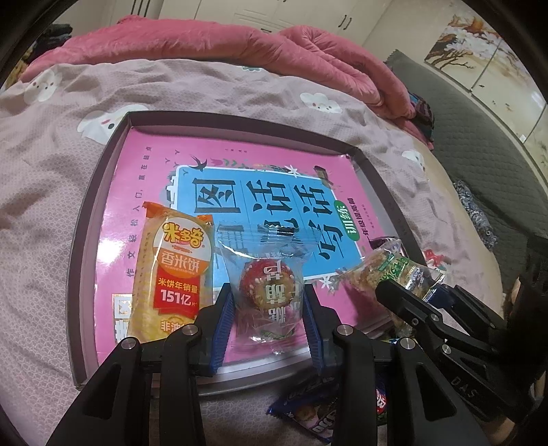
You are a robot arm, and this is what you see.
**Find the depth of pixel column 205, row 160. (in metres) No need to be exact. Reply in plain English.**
Pixel column 205, row 160 sits about 0.19 m away.

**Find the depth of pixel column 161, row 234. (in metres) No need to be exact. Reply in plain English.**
Pixel column 161, row 234 sits about 0.11 m away.

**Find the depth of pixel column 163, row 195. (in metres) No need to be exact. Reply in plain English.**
Pixel column 163, row 195 sits about 0.15 m away.

